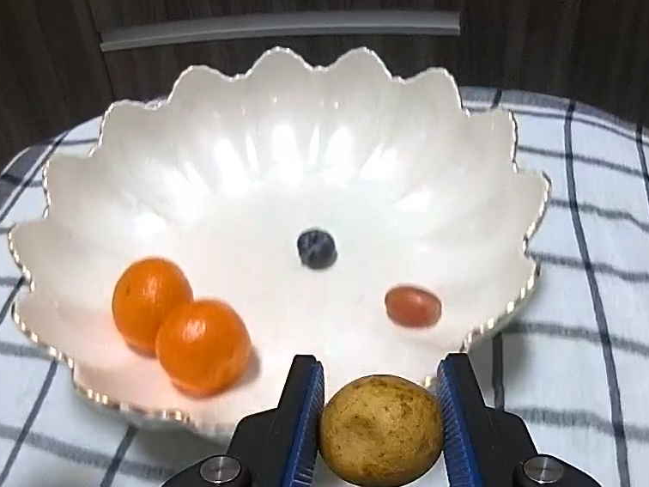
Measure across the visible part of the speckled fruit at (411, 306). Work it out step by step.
Actual size ≈ 2.8 cm
Edge pixels: (385, 306), (441, 306)
Size in pixels = 441 - 385 = 56 px
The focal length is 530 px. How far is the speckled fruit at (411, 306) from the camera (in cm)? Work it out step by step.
Distance = focal length × actual size / size in pixels = 530 × 2.8 / 56 = 26.5 cm
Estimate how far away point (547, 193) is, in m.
0.242
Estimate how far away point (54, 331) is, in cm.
20.7
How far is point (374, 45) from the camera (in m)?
0.760
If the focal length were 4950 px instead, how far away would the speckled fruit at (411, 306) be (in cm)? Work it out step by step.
Distance = focal length × actual size / size in pixels = 4950 × 2.8 / 56 = 247.5 cm
